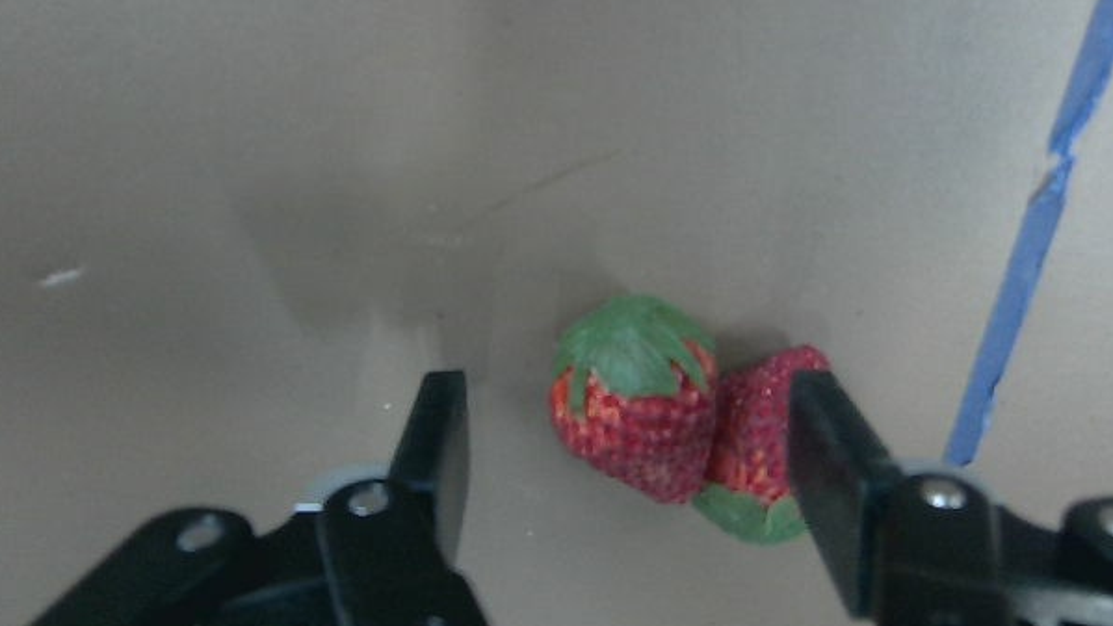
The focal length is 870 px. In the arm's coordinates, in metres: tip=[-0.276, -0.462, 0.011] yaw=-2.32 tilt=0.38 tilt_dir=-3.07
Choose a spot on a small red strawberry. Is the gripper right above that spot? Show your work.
Small red strawberry: at (632, 402)
Spot straight below the gripper: (629, 416)
Gap right in the image ~ -0.003 m
Gap up in the image ~ 0.011 m
Image right, in the arm's axes = (cos(yaw), sin(yaw)) = (cos(-2.32), sin(-2.32)) = (-0.681, -0.732)
Image up, in the arm's axes = (-sin(yaw), cos(yaw)) = (0.732, -0.681)
Move = gap right * image right + gap up * image up = -0.003 * (-0.681, -0.732) + 0.011 * (0.732, -0.681) = (0.010, -0.005) m
Goal = tip + move = (-0.276, -0.462) + (0.010, -0.005) = (-0.266, -0.467) m
Length of the move = sqrt(0.010**2 + (-0.005)**2) = 0.011 m
Lined up (within 0.02 m)? 0.011 < 0.02, so yes
